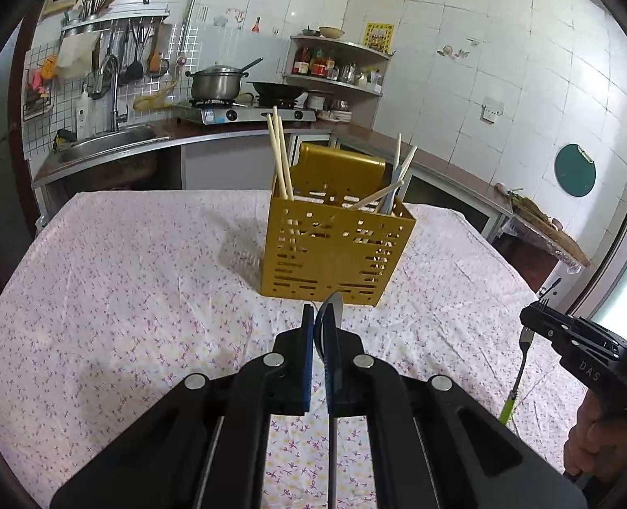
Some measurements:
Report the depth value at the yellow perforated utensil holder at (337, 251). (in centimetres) 26.4
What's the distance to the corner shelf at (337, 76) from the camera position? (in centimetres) 147.1
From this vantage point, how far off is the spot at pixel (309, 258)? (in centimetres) 26.7
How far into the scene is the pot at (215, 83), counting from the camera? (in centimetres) 87.9
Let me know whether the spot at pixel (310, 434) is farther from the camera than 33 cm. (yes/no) No.
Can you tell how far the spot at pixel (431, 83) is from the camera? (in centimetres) 131.7
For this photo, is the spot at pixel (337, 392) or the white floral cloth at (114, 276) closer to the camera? spot at pixel (337, 392)
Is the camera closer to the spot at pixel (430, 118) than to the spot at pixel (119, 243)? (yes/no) No.
